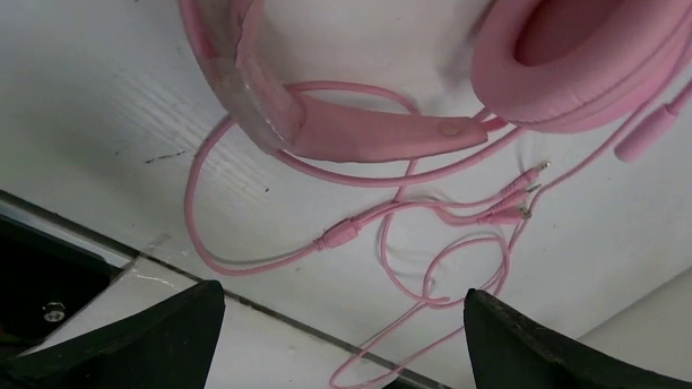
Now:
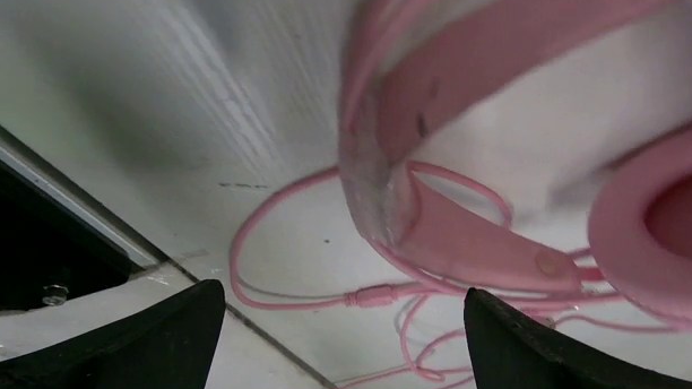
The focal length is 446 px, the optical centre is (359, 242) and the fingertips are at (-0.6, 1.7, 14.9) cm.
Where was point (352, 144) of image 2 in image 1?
[212, 67]
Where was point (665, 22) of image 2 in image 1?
out of view
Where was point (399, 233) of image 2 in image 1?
[287, 132]
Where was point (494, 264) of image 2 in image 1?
[396, 139]
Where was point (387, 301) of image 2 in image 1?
[352, 233]
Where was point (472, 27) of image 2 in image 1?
out of view
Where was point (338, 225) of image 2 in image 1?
[267, 170]
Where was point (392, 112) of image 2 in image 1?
[230, 27]
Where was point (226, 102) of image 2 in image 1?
[112, 81]
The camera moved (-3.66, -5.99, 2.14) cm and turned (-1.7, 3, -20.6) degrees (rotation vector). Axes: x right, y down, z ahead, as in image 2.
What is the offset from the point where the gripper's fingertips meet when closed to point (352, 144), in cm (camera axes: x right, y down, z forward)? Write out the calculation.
In image 1: (212, 67)
Lens distortion: small
Corrected for the turn = (212, 67) rotated by (1.7, -3, 20.6) degrees = (260, 3)
Shift in y = 3 - 144 = -141 px
Pixels from centre = 3 - 242 = -239 px
Depth = (focal length · move down - pixels from centre · move ahead) / shift = (446 · (-5.99) - (-239) · 2.14) / (-141) = (-2671.54 - (-511.46)) / (-141) = -2160.08 / (-141) = 15.3 cm
Right of the camera = (x - centre x) · depth / focal length = (352 - 359) · 15.3 / 446 = -0.2 cm
Down from the camera = (y - centre y) · depth / focal length = (144 - 242) · 15.3 / 446 = -3.4 cm
From the fingertips = (right, down, depth) - fingertips = (-0.2, -3.4, 15.3) - (-0.6, 1.7, 14.9) = (0.4, -5.1, 0.4) cm
Between the fingers? no
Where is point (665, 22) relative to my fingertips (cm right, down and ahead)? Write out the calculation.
In image 1: out of view, so can't triangulate
Estimated depth ≈ 16.4 cm
Right of the camera ≈ 11.4 cm
Down from the camera ≈ -8.2 cm
From the fingertips = (right, down, depth) - fingertips = (11.4, -8.2, 16.4) - (-0.6, 1.7, 14.9) = (12.0, -9.9, 1.5) cm
Between the fingers? no
